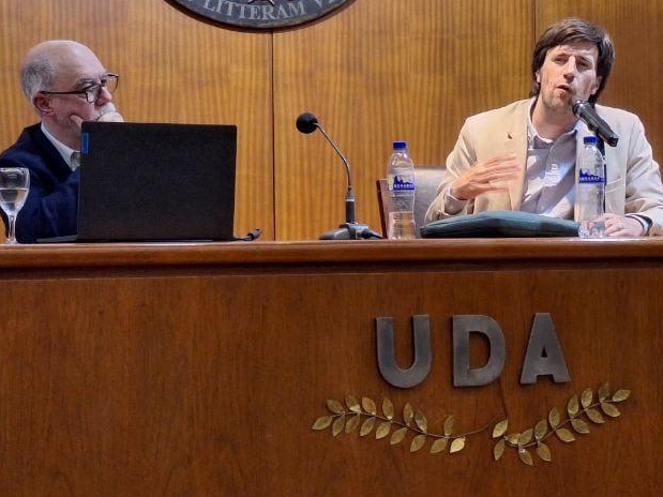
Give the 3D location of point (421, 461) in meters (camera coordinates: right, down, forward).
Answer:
(0.17, 0.41, 2.51)

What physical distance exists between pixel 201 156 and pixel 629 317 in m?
0.93

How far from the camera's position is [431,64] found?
455cm

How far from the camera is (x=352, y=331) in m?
2.50

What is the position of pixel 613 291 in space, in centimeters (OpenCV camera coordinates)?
(57, 9, 260)

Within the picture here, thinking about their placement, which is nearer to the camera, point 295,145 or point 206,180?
point 206,180

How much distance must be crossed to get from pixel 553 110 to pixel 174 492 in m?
1.70

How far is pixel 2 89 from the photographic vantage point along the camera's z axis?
4246mm

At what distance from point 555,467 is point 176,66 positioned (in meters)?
2.31

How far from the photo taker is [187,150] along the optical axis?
2.58m

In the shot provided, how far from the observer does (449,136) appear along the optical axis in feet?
15.0

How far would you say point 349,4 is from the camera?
4493 mm

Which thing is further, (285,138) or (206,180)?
(285,138)

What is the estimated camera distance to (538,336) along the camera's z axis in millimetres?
2559

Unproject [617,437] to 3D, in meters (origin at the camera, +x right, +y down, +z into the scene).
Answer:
(0.57, 0.38, 2.58)

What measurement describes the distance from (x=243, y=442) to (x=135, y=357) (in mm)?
259

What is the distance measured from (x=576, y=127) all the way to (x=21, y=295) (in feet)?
5.82

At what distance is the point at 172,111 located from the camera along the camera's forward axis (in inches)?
172

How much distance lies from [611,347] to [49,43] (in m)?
1.85

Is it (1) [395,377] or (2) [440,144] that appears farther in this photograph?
(2) [440,144]

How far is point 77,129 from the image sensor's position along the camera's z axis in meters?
3.55
